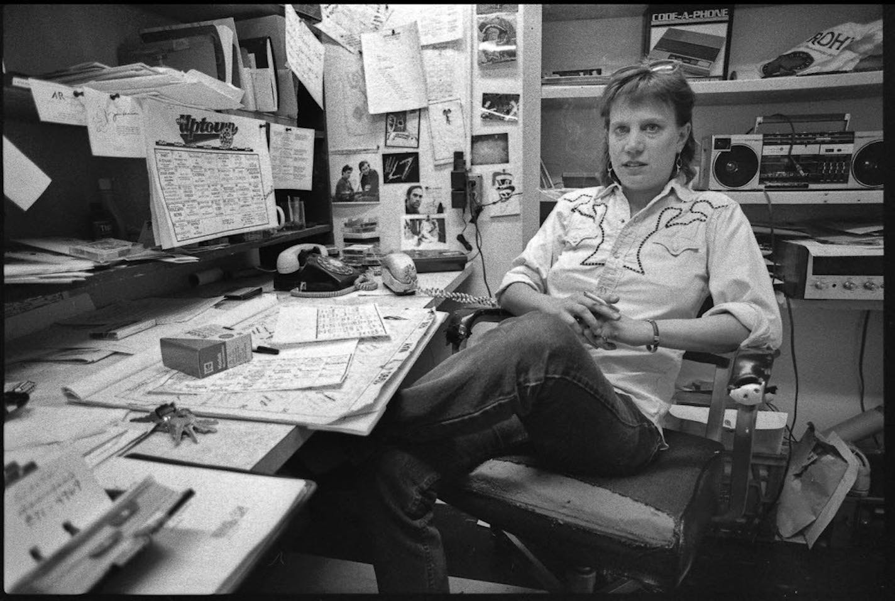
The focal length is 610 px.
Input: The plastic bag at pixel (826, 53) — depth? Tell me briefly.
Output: The camera sees the plastic bag at pixel (826, 53) at a depth of 1720 mm.
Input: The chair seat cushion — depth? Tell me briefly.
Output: The camera sees the chair seat cushion at a depth of 1032 mm.
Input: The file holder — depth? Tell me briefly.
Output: The camera sees the file holder at a depth of 618 mm.
